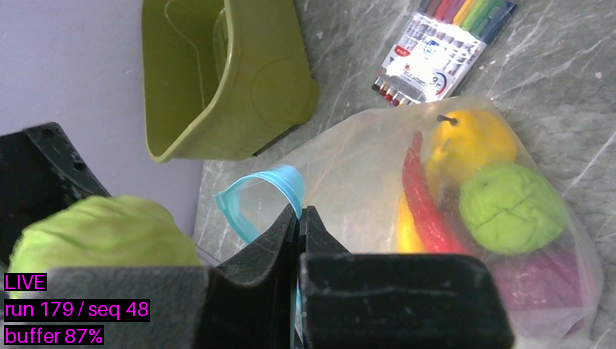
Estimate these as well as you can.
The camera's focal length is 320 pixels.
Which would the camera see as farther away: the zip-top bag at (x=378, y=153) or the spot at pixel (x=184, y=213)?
The spot at pixel (x=184, y=213).

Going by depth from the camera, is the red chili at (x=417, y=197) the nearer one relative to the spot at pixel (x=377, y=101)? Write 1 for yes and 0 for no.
1

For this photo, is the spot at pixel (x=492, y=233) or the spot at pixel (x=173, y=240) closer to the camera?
The spot at pixel (x=173, y=240).

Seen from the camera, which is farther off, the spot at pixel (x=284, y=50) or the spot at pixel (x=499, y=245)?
The spot at pixel (x=284, y=50).

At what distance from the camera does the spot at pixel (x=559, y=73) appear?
~10.8 inches.

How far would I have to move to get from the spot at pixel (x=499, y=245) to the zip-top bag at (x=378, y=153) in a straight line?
~7.7 inches.

